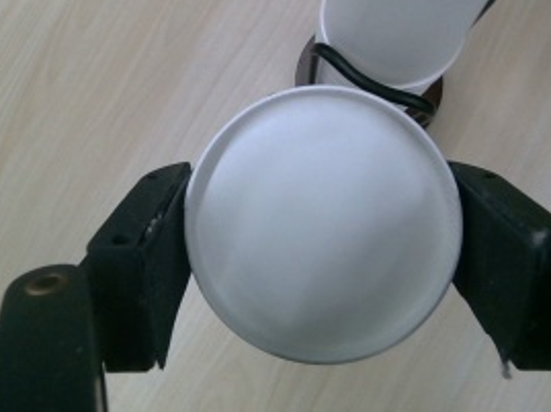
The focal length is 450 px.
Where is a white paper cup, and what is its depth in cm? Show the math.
Location: (324, 208)
Endpoints: (185, 224), (459, 224)
Span in pixels = 459 - 185 = 274 px
Actual span ≈ 5.3 cm
Distance = focal length × actual span / span in pixels = 450 × 5.3 / 274 = 8.7 cm
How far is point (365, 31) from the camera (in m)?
0.19
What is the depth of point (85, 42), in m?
0.35
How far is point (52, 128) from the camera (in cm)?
34.1
